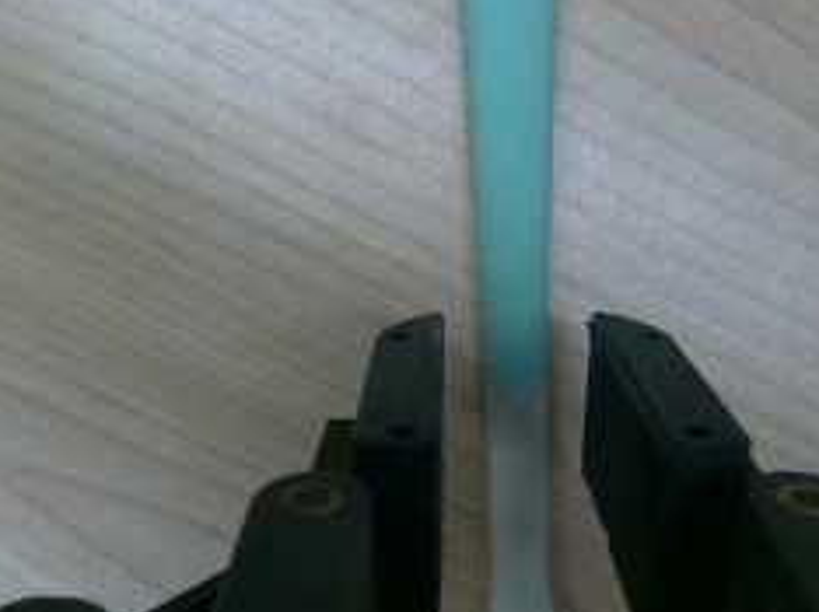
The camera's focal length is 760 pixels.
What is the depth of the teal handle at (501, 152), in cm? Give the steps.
True size: about 1.2 cm
Endpoints: (474, 152), (551, 152)
Size in pixels = 551 - 474 = 77 px
Depth = focal length * true size / size in pixels = 760 * 1.2 / 77 = 11.8 cm
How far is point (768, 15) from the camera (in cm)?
11.8
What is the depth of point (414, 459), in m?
0.074
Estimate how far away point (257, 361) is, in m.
0.121
